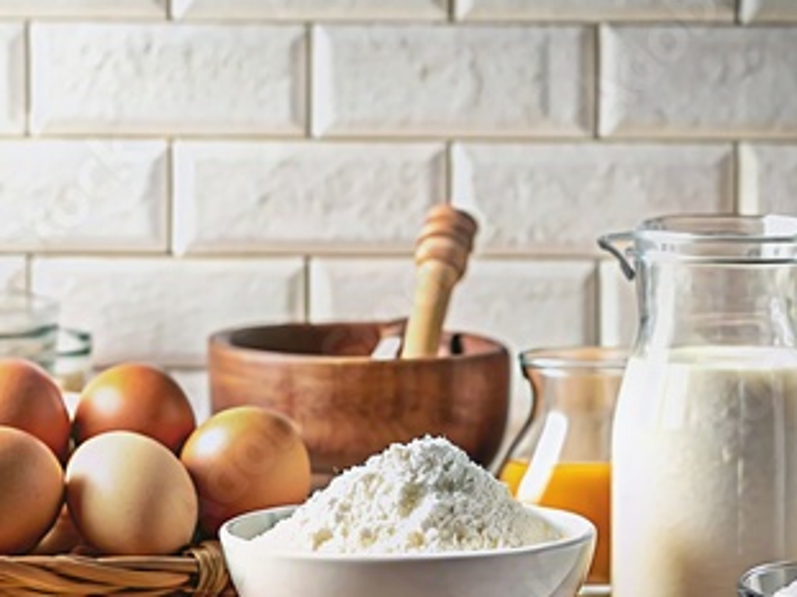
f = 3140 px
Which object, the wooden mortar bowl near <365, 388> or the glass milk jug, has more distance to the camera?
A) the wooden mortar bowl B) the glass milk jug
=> A
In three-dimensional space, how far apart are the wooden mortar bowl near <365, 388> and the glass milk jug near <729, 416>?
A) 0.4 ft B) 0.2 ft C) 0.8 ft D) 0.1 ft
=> C
